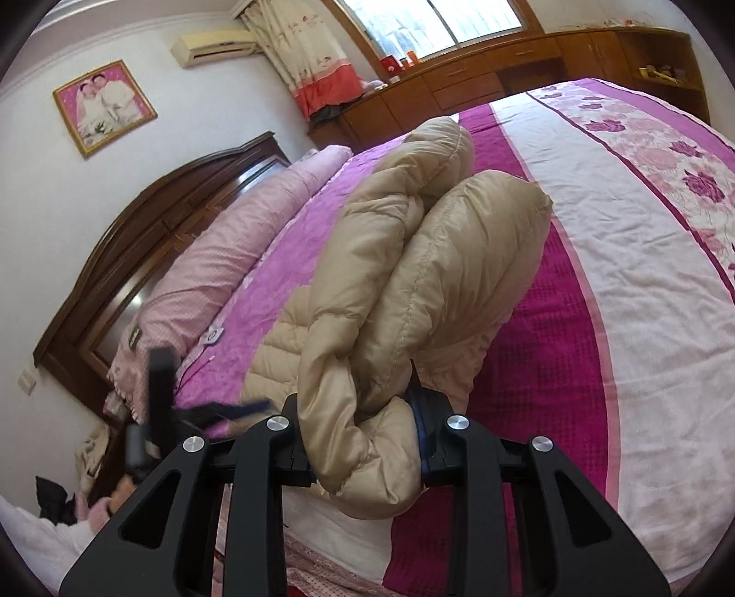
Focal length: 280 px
Of pixel (356,165) and pixel (266,152), the more remote from the camera is pixel (266,152).
Of pixel (155,171) and pixel (204,340), the more remote from the camera is pixel (155,171).
Of pixel (285,450) and pixel (268,389), the more remote from the camera is pixel (268,389).
Pixel (136,348) sits 66.7 cm from the camera.
